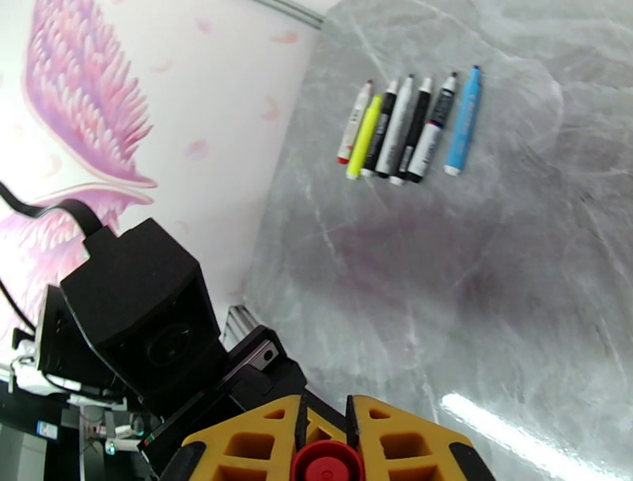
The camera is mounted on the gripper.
Is the distance from the camera to the spot at column 279, row 352 smaller than the distance from the camera to the table seen at column 490, row 277? -> yes
For my depth test, please say which of the spot at column 127, row 146 and the spot at column 321, row 422 is the farther object. -> the spot at column 127, row 146
Find the difference in distance from the camera, the spot at column 330, row 130 versus the spot at column 169, row 357. -> 41.9 cm
At what distance from the camera does the spot at column 376, row 286 appear? -> 36.5 cm
What distance separates the spot at column 434, row 81 from the camera? -> 34.0 cm
